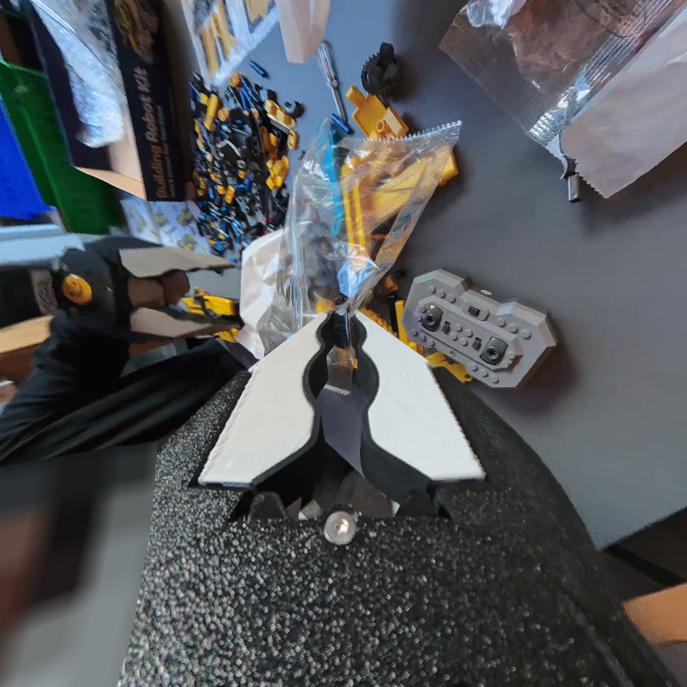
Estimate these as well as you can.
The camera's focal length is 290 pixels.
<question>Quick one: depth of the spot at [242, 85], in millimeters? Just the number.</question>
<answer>304</answer>
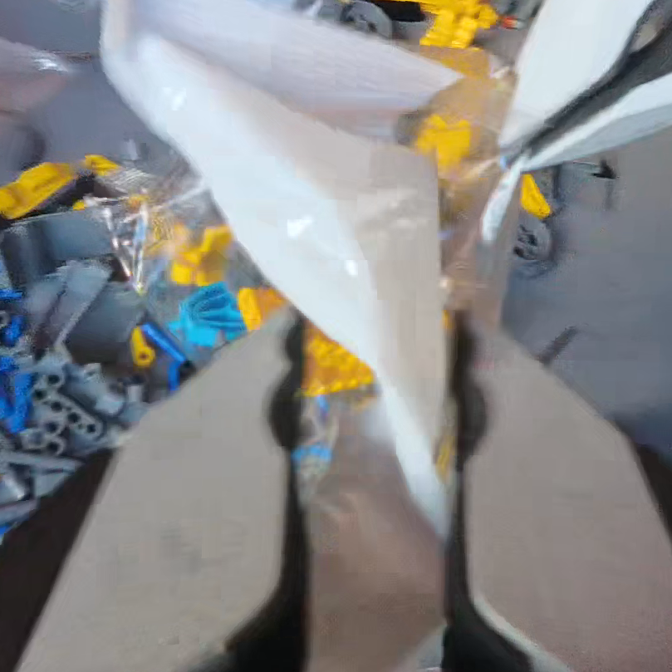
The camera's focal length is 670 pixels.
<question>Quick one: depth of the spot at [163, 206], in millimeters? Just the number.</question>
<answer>230</answer>
